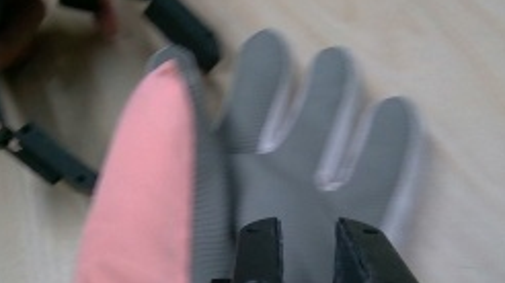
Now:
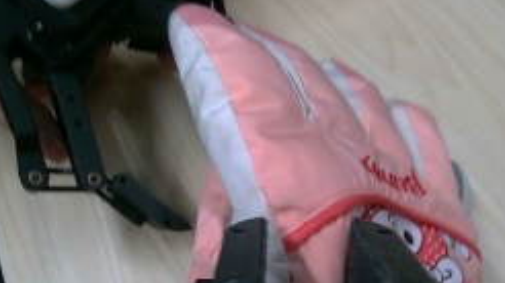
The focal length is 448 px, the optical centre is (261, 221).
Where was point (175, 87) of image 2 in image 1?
[116, 53]
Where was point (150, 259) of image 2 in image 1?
[73, 226]
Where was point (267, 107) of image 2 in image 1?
moved
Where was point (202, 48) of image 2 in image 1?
moved
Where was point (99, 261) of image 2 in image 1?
[20, 230]
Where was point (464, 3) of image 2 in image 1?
out of view
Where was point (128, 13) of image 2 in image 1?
out of view
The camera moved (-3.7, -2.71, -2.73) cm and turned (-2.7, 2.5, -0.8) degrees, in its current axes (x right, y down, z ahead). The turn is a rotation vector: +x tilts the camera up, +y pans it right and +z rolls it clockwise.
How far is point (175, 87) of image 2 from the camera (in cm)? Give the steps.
In image 1: (116, 53)
Lens distortion: small
Corrected for the turn = (116, 53) rotated by (2.7, -2.5, 0.8) degrees = (94, 23)
Parallax in x = 94 − 175 = -81 px
Pixels from centre = 94 − 261 = -167 px
Depth = (focal length × move right − pixels from centre × move ahead) ÷ parallax = (448 × (-3.7) − (-167) × (-2.73)) ÷ (-81) = (-1657.6 − 455.91) ÷ (-81) = -2113.51 ÷ (-81) = 26.1 cm
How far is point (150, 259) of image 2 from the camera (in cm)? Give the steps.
In image 1: (73, 226)
Lens distortion: small
Corrected for the turn = (73, 226) rotated by (2.7, -2.5, 0.8) degrees = (50, 202)
Parallax in x = 50 − 150 = -100 px
Pixels from centre = 50 − 261 = -211 px
Depth = (focal length × move right − pixels from centre × move ahead) ÷ parallax = (448 × (-3.7) − (-211) × (-2.73)) ÷ (-100) = (-1657.6 − 576.03) ÷ (-100) = -2233.63 ÷ (-100) = 22.3 cm
